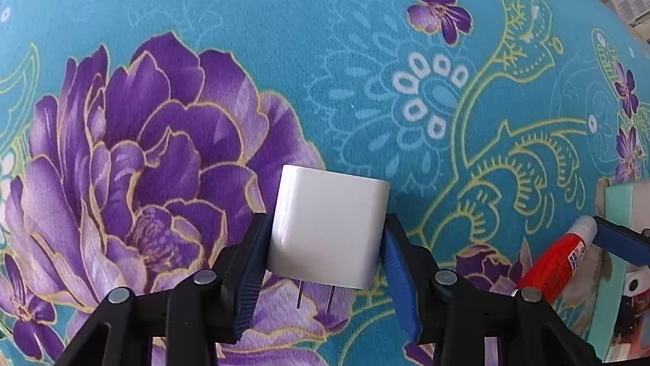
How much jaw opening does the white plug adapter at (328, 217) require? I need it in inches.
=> 1.6
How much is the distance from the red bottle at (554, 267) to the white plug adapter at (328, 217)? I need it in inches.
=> 4.7
